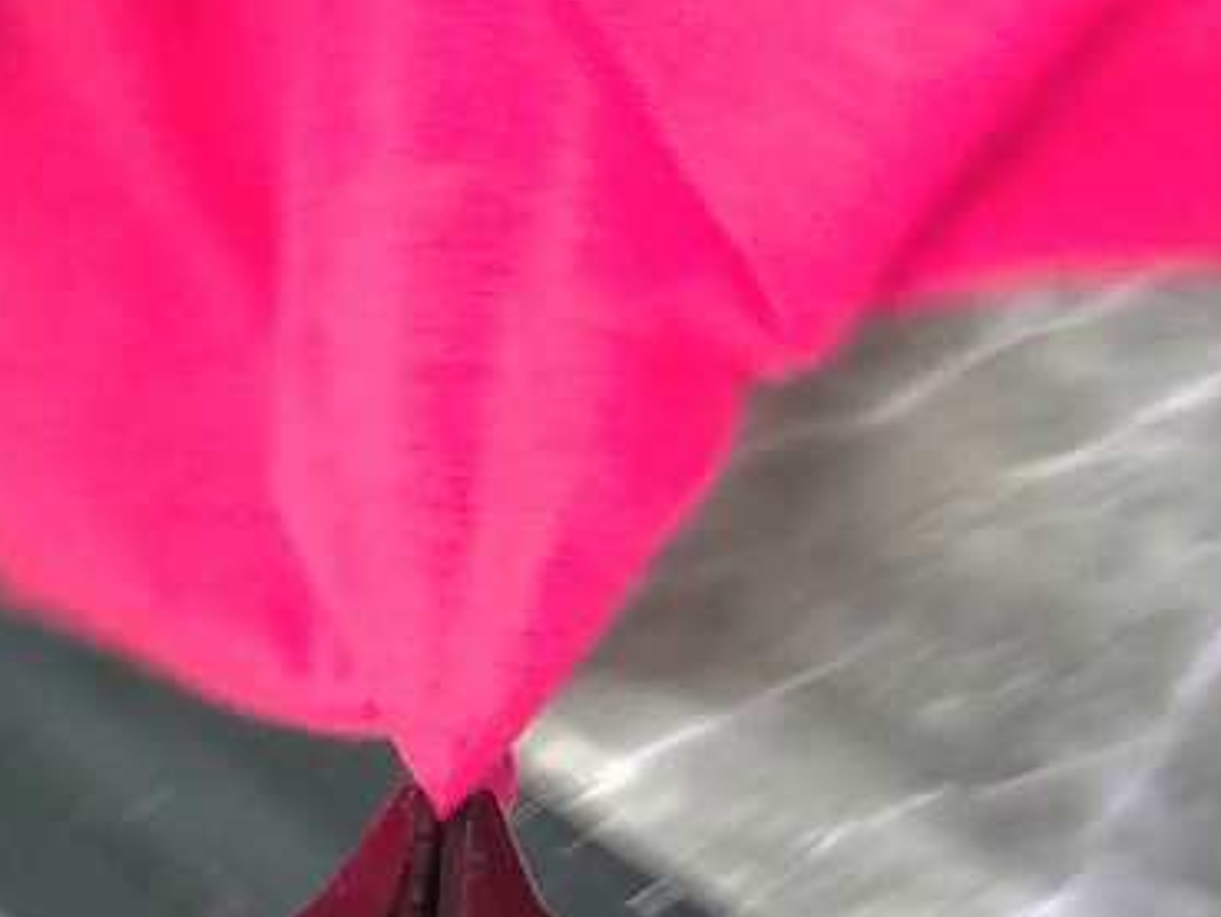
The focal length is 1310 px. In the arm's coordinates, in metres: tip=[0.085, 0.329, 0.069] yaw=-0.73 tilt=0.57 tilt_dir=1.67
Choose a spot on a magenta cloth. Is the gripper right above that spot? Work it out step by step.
Magenta cloth: pixel (395, 206)
Spot straight below the gripper: (623, 616)
Error right in the picture ≈ -0.023 m
Error up in the picture ≈ 0.060 m
Picture right, in the arm's axes = (cos(yaw), sin(yaw)) = (cos(-0.73), sin(-0.73)) = (0.745, -0.667)
Picture up, in the arm's axes = (-sin(yaw), cos(yaw)) = (0.667, 0.745)
Move = error right × picture right + error up × picture up = -0.023 × (0.745, -0.667) + 0.060 × (0.667, 0.745) = (0.023, 0.060) m
Target = tip + move = (0.085, 0.329) + (0.023, 0.060) = (0.108, 0.389) m
Length of the move = √(0.023² + 0.060²) = 0.064 m
Lined up (within 0.02 m)? 0.064 ≥ 0.02, so no
